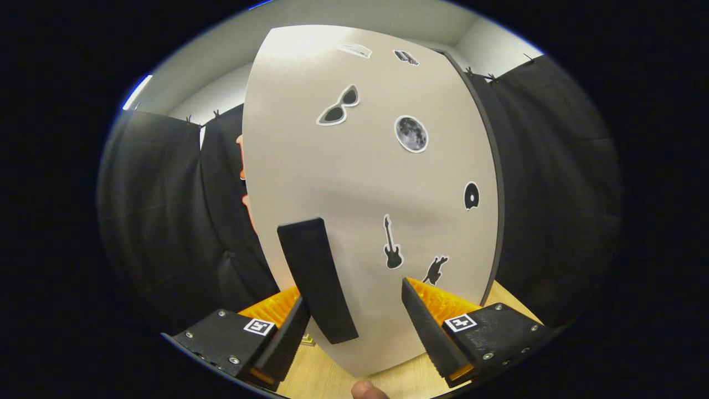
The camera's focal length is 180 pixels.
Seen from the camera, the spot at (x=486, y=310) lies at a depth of six centimetres.
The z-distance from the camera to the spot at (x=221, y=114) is seventy-seven centimetres.
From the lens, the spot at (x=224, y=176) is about seventy-eight centimetres away.
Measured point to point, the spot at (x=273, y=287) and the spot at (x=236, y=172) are seventy-three centimetres apart.
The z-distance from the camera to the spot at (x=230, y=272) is seventy-six centimetres.
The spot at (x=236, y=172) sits seventy-seven centimetres from the camera.
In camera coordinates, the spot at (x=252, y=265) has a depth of eighty centimetres.
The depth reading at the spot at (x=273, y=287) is eighty-one centimetres.
